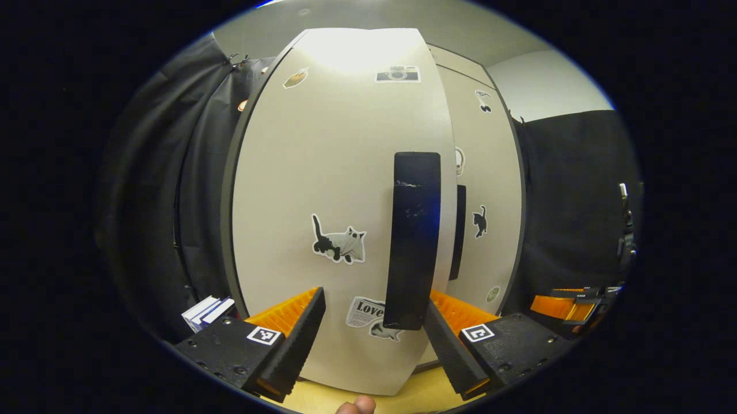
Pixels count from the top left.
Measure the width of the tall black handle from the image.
1.2 inches.

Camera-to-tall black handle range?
4.4 inches.

